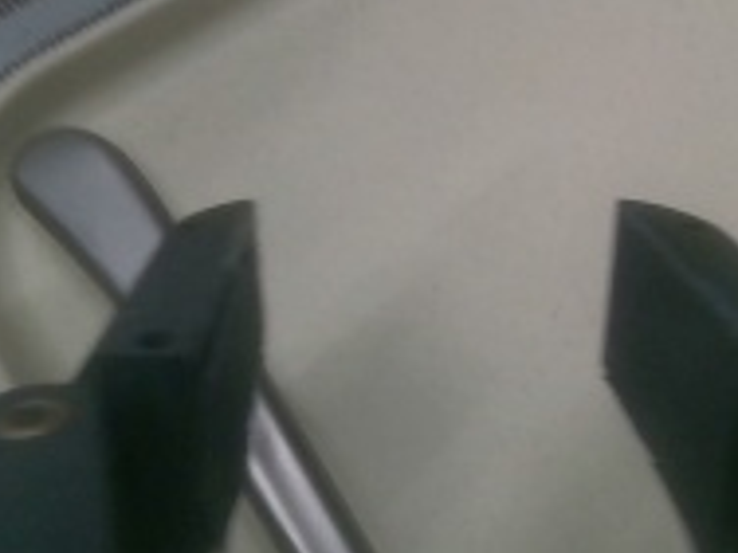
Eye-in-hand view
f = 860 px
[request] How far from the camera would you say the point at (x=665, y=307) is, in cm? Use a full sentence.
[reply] The estimated depth of the point at (x=665, y=307) from the camera is 8.8 centimetres.
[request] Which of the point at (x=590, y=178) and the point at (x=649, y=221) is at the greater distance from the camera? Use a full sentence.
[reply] Of the point at (x=590, y=178) and the point at (x=649, y=221), the one farther from the camera is the point at (x=590, y=178).
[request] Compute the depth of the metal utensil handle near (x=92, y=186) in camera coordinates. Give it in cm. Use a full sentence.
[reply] In this image, the depth of the metal utensil handle near (x=92, y=186) is roughly 14.6 centimetres.
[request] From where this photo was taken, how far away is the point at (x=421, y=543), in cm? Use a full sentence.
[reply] In camera coordinates, the point at (x=421, y=543) has a depth of 12.8 centimetres.
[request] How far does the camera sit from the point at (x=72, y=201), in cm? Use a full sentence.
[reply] The camera is separated from the point at (x=72, y=201) by 14.5 centimetres.
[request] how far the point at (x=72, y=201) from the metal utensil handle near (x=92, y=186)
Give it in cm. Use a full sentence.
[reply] The distance separating the point at (x=72, y=201) and the metal utensil handle near (x=92, y=186) is roughly 0.4 centimetres.
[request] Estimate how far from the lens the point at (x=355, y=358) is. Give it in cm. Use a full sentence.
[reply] In this image, the depth of the point at (x=355, y=358) is roughly 13.8 centimetres.
